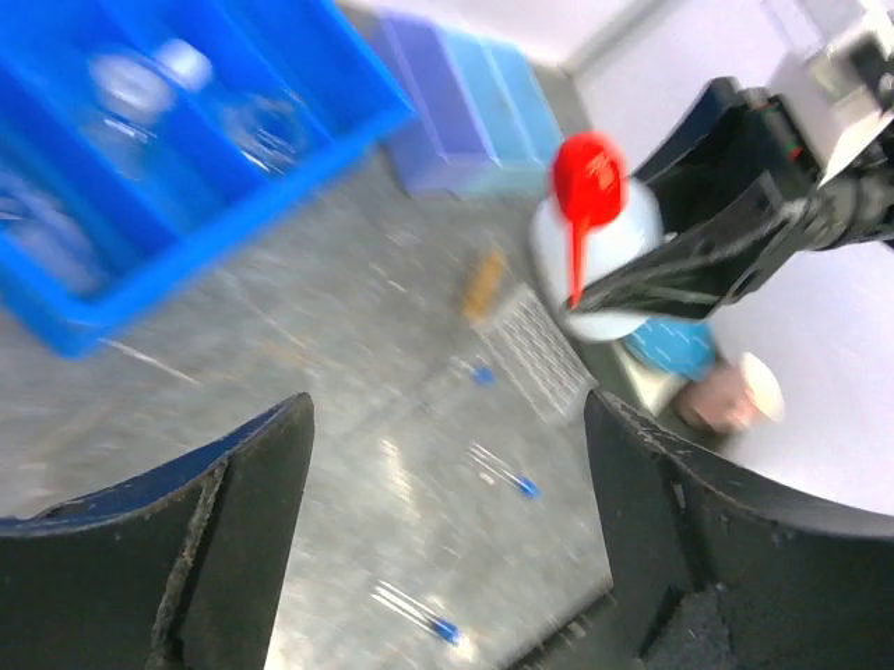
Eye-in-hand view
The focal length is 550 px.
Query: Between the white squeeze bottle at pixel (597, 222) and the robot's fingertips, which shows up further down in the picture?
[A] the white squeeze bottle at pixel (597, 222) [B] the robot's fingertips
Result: [B]
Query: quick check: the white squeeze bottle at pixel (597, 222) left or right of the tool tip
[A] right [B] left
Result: [A]
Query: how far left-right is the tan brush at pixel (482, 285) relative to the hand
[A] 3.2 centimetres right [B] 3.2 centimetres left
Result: [A]
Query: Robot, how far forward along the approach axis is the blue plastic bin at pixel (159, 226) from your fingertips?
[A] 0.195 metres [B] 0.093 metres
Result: [A]
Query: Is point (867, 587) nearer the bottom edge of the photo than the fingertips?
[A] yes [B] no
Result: [A]
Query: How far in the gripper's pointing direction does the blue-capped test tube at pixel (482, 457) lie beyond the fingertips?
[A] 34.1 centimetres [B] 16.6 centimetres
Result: [B]
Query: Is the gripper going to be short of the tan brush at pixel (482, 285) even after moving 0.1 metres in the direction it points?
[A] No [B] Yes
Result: [B]
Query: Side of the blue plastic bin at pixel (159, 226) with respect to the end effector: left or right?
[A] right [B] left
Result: [B]
